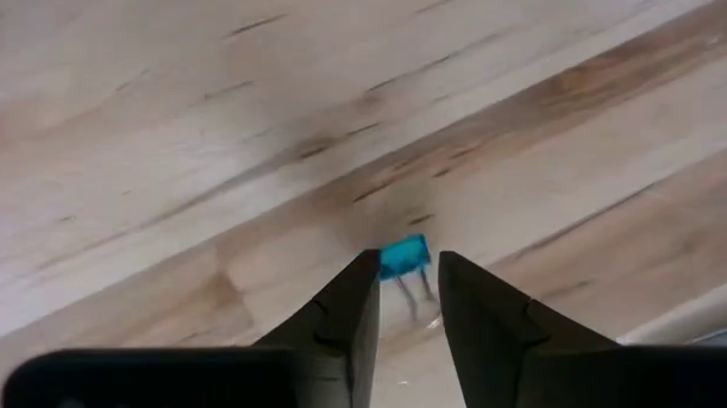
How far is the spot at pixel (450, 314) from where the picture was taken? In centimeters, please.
9.3

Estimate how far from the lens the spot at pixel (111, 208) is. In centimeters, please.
10.6

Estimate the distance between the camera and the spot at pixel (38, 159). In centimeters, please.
10.2

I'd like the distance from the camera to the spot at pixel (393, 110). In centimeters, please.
10.7

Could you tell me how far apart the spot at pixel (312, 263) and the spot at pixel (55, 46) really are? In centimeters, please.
8.5

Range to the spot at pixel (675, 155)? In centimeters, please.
11.6

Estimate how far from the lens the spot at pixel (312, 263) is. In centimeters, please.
11.3

